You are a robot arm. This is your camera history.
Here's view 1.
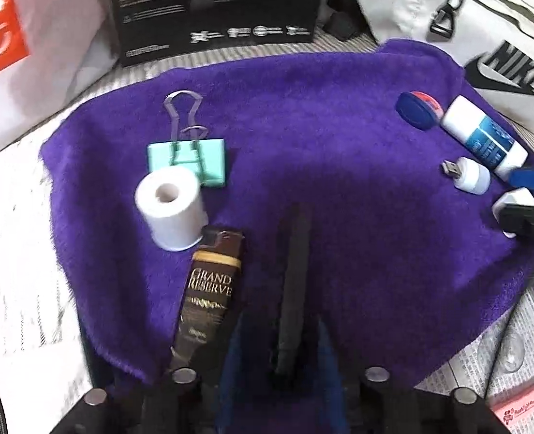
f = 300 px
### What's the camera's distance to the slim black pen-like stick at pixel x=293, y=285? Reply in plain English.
The picture puts the slim black pen-like stick at pixel x=293, y=285 at a depth of 0.116 m.

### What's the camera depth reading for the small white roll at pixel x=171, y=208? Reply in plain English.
Measured from the camera, the small white roll at pixel x=171, y=208 is 0.123 m away.

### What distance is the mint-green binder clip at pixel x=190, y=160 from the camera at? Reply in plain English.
Along the camera's viewing axis, the mint-green binder clip at pixel x=190, y=160 is 0.157 m out.

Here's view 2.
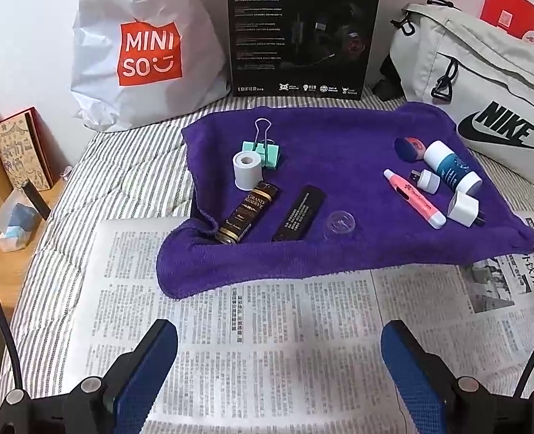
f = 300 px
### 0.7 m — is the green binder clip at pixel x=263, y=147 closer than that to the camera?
yes

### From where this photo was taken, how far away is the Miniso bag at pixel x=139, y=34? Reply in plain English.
Looking through the camera, the Miniso bag at pixel x=139, y=34 is about 0.291 m away.

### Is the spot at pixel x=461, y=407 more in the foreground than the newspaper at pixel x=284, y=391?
yes

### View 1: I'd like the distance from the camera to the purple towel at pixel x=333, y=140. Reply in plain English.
The distance from the camera to the purple towel at pixel x=333, y=140 is 0.194 m.

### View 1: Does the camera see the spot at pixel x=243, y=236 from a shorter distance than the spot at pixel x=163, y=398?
no

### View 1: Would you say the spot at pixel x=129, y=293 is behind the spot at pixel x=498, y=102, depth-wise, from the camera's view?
no

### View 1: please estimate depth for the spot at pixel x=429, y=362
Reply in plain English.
The spot at pixel x=429, y=362 has a depth from the camera of 0.115 m.

